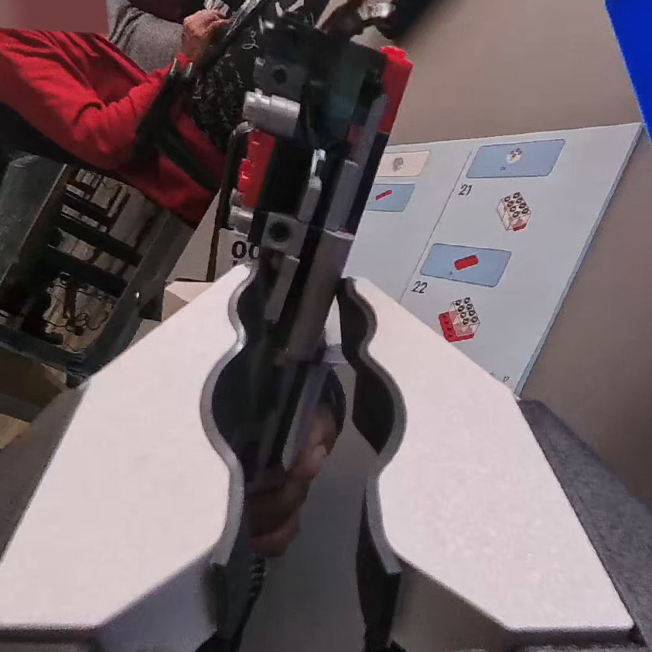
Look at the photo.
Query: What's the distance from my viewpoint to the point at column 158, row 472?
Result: Roughly 80 millimeters
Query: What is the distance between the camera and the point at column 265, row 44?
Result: Roughly 133 millimeters
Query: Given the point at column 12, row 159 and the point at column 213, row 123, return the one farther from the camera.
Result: The point at column 12, row 159
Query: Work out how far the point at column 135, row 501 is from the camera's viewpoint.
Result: Roughly 76 millimeters
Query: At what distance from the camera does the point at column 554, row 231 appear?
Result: Roughly 273 millimeters
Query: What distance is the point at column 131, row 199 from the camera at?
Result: Roughly 4679 millimeters
